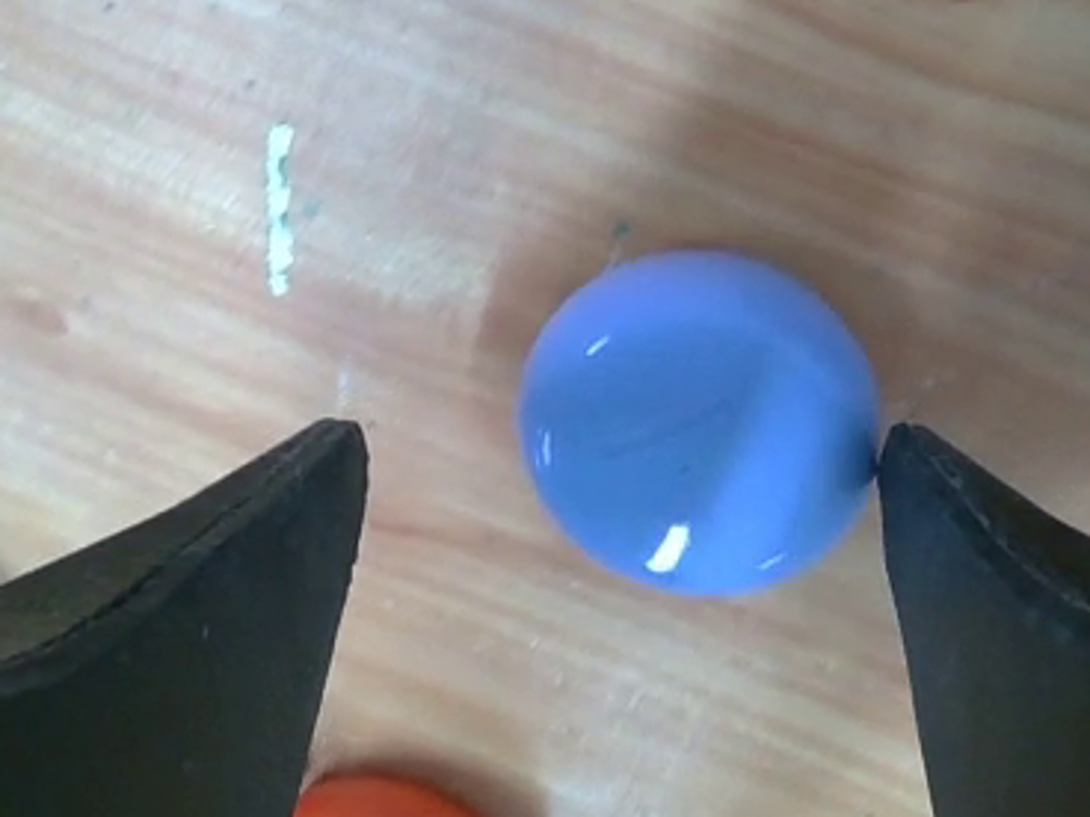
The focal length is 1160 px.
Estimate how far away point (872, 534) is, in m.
0.173
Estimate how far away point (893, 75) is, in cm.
14.7
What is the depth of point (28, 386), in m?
0.188
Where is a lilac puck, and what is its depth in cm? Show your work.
Position in the image: (700, 412)
Edge pixels: (519, 423), (878, 423)
Apparent size = 878 - 519 = 359 px
Real size ≈ 4.8 cm
Distance from the camera = focal length · real size / apparent size = 1160 · 4.8 / 359 = 15.5 cm
